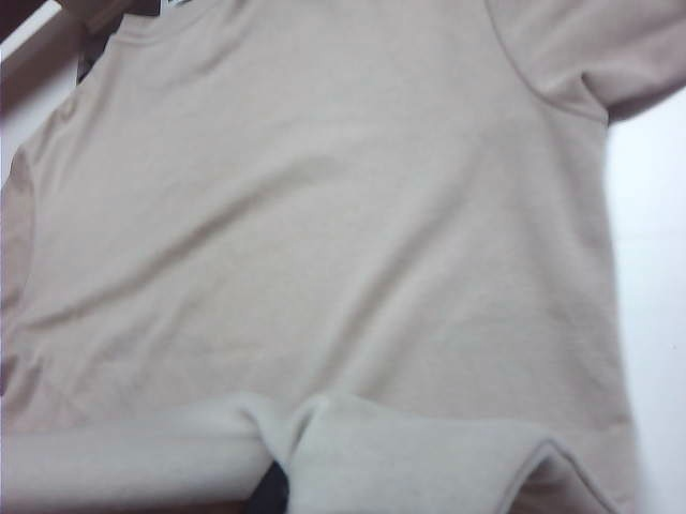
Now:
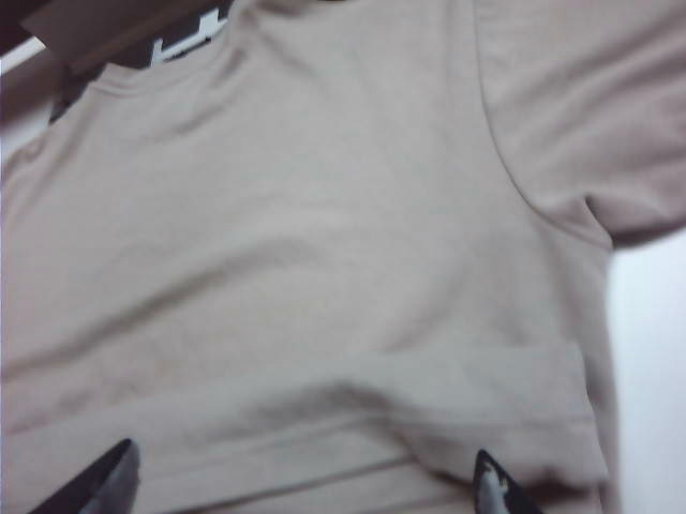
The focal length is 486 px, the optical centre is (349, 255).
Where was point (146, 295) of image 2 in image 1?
[193, 224]
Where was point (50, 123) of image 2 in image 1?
[79, 82]
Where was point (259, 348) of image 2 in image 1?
[299, 256]
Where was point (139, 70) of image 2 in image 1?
[155, 17]
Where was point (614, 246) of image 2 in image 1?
[610, 118]
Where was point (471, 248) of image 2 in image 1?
[479, 140]
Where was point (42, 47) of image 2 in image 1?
[58, 8]
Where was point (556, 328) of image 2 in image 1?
[559, 198]
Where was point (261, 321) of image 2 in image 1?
[297, 233]
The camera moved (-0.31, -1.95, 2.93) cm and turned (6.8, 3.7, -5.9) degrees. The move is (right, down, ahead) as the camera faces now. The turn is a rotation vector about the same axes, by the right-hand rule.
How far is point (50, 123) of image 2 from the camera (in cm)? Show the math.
Same point in image 1: (79, 82)
Lens distortion: small
Corrected for the turn = (79, 82) rotated by (-6.8, -3.7, 5.9) degrees = (64, 111)
Disparity in x = 64 − 50 = 14 px
Pixels from centre = 64 − 349 = -285 px
Depth = (focal length × move right − pixels from centre × move ahead) / disparity = (486 × (-0.31) − (-285) × 2.93) / 14 = (-150.66 − (-835.05)) / 14 = 684.39 / 14 = 48.9 cm
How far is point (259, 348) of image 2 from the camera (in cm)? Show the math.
Same point in image 1: (299, 256)
Lens distortion: small
Corrected for the turn = (299, 256) rotated by (-6.8, -3.7, 5.9) degrees = (264, 307)
Disparity in y = 307 − 348 = -41 px
Pixels from centre = 307 − 255 = 52 px
Depth = (focal length × move down − pixels from centre × move ahead) / disparity = (486 × (-1.95) − 52 × 2.93) / (-41) = (-947.7 − 152.36) / (-41) = -1100.06 / (-41) = 26.8 cm
